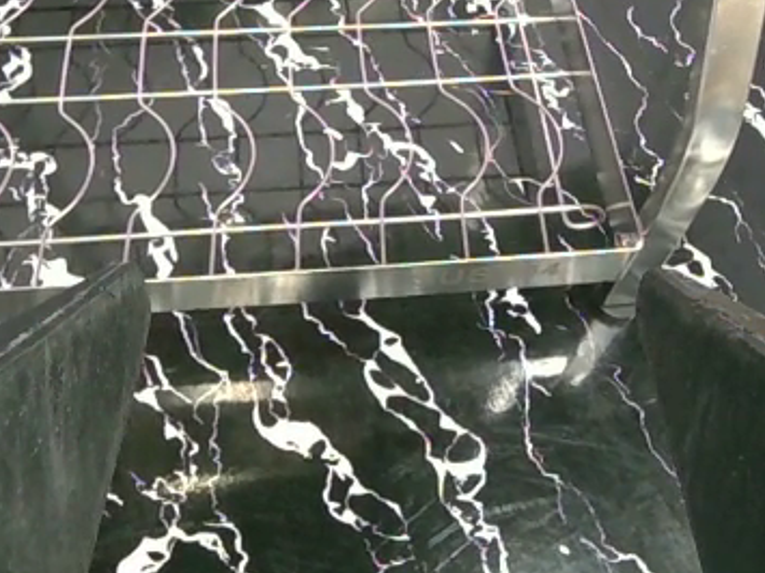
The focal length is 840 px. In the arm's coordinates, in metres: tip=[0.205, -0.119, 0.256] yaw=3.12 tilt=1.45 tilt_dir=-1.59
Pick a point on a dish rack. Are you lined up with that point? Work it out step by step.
Dish rack: at (266, 72)
Where the gripper would land if lowered vertically: (376, 550)
Gap right in the picture ≈ -0.074 m
Gap up in the picture ≈ 0.260 m
Picture right, in the arm's axes = (cos(yaw), sin(yaw)) = (cos(3.12), sin(3.12)) = (-1.000, 0.022)
Picture up, in the arm's axes = (-sin(yaw), cos(yaw)) = (-0.022, -1.000)
Move = gap right × picture right + gap up × picture up = -0.074 × (-1.000, 0.022) + 0.260 × (-0.022, -1.000) = (0.068, -0.262) m
Goal = tip + move = (0.205, -0.119) + (0.068, -0.262) = (0.273, -0.381) m
Distance to move = √(0.068² + (-0.262)²) = 0.271 m
Lined up (within 0.02 m)? 0.271 ≥ 0.02, so no
